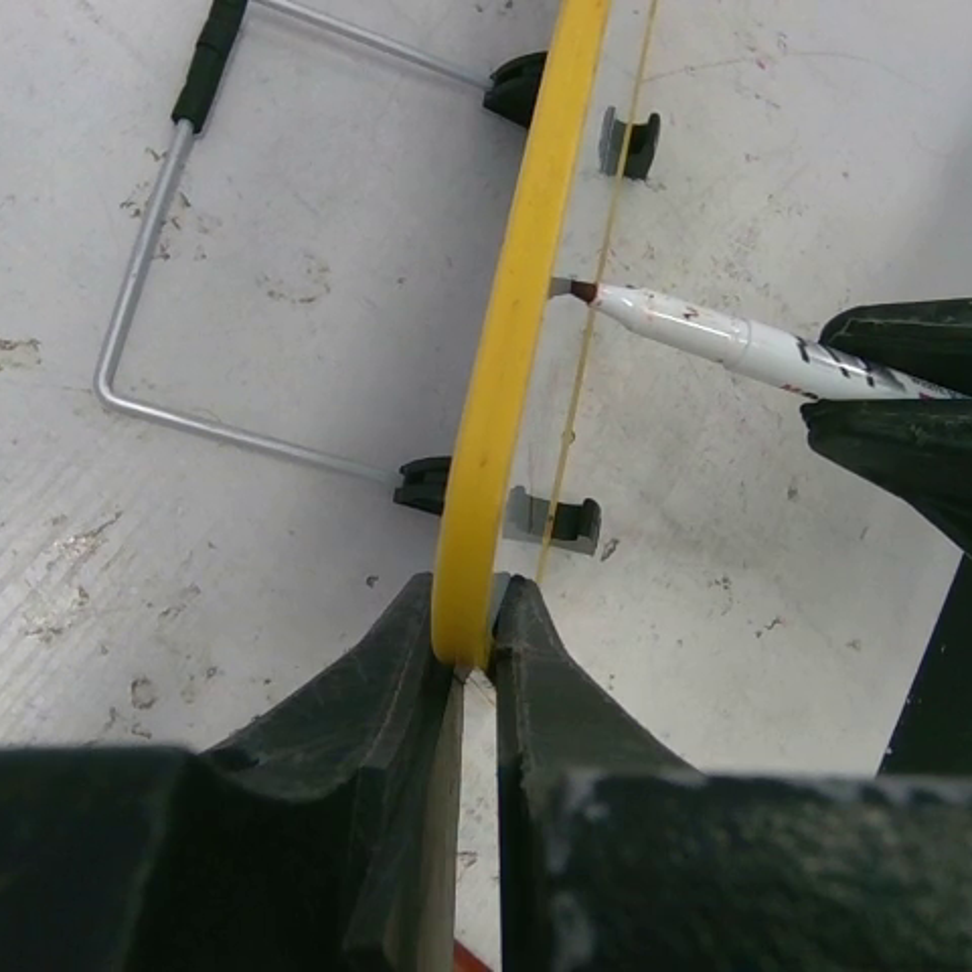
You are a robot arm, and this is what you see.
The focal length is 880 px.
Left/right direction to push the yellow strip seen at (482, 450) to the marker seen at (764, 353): right.
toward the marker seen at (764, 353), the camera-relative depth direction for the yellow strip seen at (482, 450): farther
